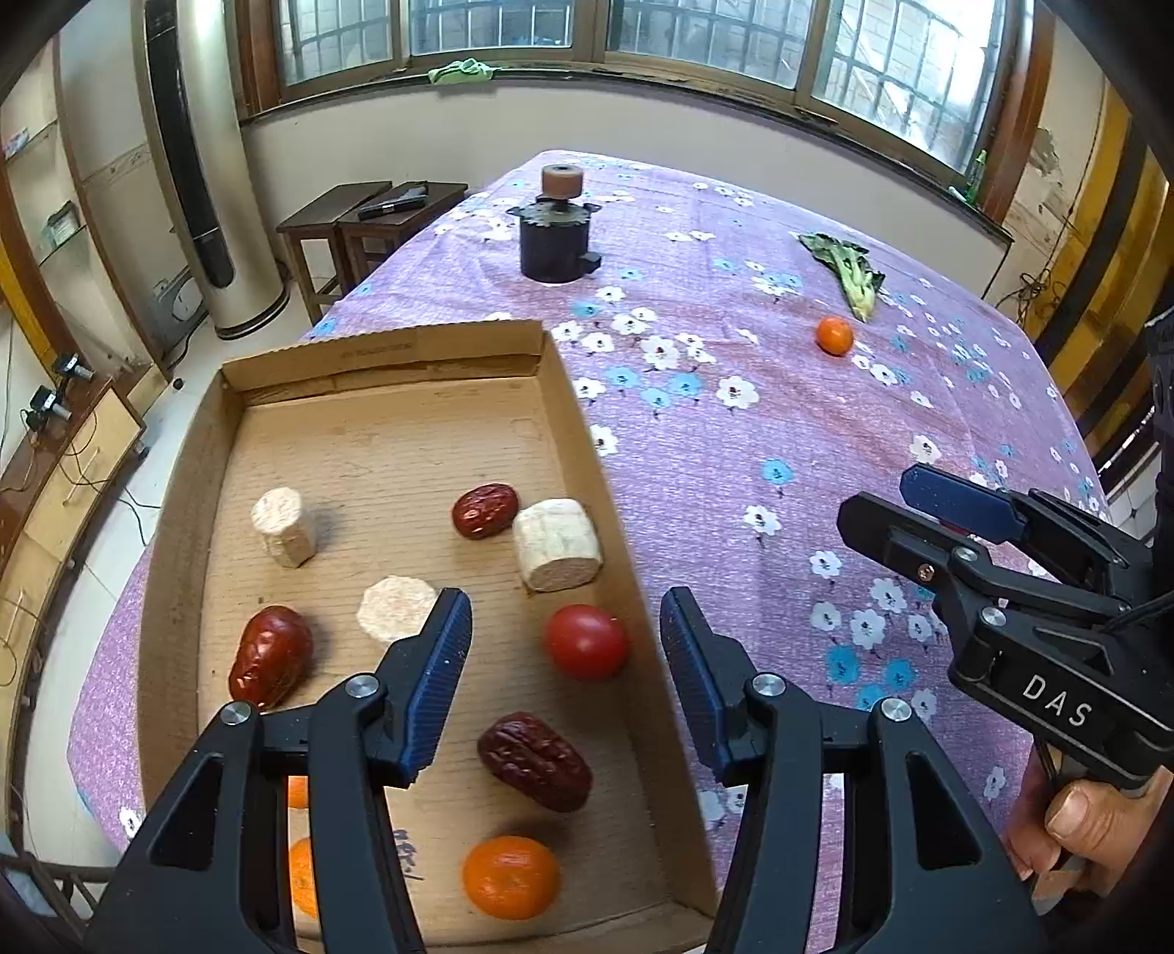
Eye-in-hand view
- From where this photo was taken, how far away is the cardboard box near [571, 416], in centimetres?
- 22.3 centimetres
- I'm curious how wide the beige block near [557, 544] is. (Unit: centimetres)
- 3.3 centimetres
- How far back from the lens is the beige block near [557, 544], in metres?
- 0.175 metres
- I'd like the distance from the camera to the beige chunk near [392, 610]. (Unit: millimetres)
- 156 millimetres
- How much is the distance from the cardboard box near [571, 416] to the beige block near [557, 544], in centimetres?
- 7.5 centimetres
